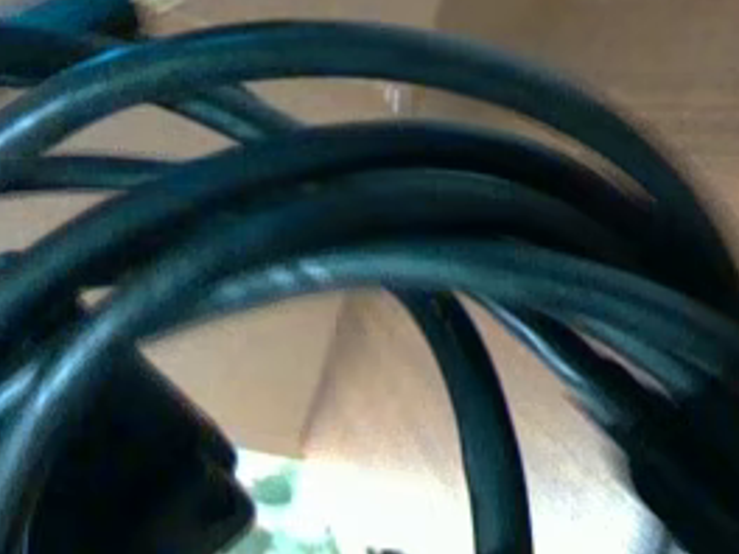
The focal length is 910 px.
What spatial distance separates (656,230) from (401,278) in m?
0.03

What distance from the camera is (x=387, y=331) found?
814 mm

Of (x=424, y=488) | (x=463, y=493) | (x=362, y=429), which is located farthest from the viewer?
(x=362, y=429)

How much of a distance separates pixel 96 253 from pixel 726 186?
35.4cm

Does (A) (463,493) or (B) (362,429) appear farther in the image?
(B) (362,429)

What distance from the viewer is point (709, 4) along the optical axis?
1.459 ft

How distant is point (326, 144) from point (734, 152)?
1.145 ft

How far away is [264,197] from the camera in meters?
0.09

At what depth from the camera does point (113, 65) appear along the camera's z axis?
0.09 m

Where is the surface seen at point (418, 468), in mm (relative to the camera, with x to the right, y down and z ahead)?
(37, 139, 657)

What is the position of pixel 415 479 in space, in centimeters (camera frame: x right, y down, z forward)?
(3.5, 14.7, 65.9)

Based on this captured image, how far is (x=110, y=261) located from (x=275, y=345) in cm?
91.3

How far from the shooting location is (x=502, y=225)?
3.53 inches

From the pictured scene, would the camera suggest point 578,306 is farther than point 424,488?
No

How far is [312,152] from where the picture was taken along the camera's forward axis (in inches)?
3.55

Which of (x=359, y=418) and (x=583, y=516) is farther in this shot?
(x=359, y=418)

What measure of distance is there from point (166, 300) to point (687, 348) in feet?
0.17

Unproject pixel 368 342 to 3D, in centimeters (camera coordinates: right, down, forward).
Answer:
(0.2, 6.2, 86.3)

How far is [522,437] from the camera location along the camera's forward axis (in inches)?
20.29

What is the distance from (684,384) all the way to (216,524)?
11.7cm

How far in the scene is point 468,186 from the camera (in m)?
0.09

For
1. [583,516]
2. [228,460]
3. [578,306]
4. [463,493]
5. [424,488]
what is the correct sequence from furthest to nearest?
[424,488] → [463,493] → [583,516] → [228,460] → [578,306]

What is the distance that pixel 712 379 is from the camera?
9.2 centimetres
